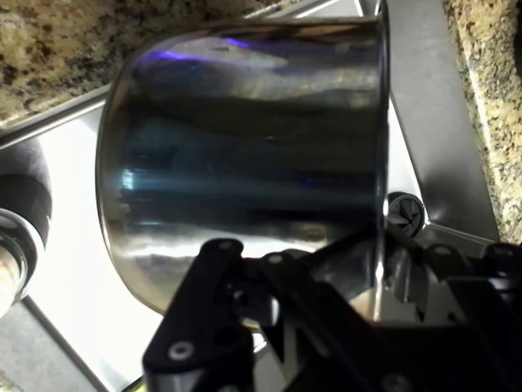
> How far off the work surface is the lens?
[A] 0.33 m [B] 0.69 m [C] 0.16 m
[A] 0.33 m
